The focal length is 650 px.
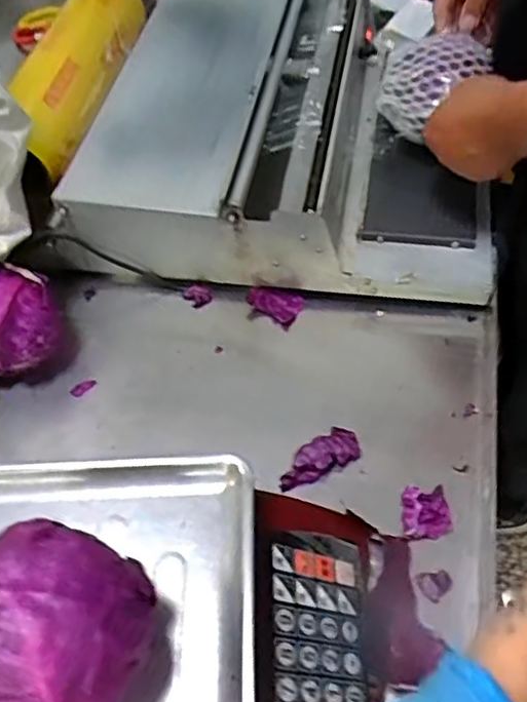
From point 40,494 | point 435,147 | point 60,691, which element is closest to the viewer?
point 60,691

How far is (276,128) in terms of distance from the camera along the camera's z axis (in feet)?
2.372

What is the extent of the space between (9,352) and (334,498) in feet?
1.113

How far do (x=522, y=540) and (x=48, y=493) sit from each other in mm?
1205

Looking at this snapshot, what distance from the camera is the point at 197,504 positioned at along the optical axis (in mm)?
460

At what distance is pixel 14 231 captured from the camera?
64.2cm

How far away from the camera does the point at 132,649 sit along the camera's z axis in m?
0.344

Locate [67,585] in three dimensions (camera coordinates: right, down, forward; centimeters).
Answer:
(-10.2, 12.2, 33.7)

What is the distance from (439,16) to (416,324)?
326 mm

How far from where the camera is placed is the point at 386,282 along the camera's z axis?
684 millimetres

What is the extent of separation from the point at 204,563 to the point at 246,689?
0.085 metres

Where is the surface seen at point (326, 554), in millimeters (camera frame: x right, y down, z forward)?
(49, 158, 499)

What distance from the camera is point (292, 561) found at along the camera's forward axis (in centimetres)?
47.4

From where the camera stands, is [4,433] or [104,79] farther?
[104,79]

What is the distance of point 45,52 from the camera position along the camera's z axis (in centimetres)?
80.1

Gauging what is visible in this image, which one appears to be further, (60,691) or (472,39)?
(472,39)

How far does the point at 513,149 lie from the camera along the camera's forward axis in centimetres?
56.4

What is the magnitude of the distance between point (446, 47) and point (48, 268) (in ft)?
1.641

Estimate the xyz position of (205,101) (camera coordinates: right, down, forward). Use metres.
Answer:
(-0.064, -0.280, 0.745)

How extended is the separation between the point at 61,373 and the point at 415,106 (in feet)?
1.530

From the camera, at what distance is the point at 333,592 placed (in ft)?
1.580

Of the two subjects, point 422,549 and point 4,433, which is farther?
point 4,433

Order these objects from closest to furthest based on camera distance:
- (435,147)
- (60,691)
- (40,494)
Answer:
1. (60,691)
2. (40,494)
3. (435,147)
